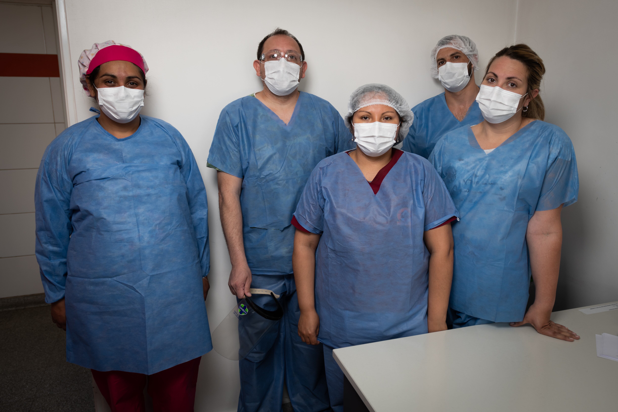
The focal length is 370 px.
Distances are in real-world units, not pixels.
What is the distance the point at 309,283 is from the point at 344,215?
33cm

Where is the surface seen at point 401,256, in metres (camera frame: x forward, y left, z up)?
(1.31, -0.33, -0.18)

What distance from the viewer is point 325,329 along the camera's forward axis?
4.69 ft

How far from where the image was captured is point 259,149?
1.67 m

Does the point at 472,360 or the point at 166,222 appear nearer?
the point at 472,360

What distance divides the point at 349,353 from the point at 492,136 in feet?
3.32

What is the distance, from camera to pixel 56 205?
1.40m

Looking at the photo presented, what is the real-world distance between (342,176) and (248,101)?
65 cm

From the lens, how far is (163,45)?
1.77m

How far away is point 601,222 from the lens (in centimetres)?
180

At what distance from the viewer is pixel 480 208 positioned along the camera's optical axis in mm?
1407

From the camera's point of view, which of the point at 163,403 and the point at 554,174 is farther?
the point at 163,403

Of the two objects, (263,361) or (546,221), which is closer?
(546,221)

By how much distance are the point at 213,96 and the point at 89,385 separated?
78.9 inches

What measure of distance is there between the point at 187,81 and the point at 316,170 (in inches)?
35.0

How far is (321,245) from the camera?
1.44 metres

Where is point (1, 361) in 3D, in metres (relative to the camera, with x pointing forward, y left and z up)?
(2.56, 2.15, -1.09)

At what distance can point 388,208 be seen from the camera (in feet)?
4.32

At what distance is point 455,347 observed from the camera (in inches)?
45.9

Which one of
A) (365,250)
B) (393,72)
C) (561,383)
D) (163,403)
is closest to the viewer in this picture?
(561,383)

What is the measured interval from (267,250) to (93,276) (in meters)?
0.71

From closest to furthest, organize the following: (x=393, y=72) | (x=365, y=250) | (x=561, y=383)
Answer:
(x=561, y=383) < (x=365, y=250) < (x=393, y=72)

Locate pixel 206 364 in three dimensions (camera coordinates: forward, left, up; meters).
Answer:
(2.01, 0.56, -0.87)
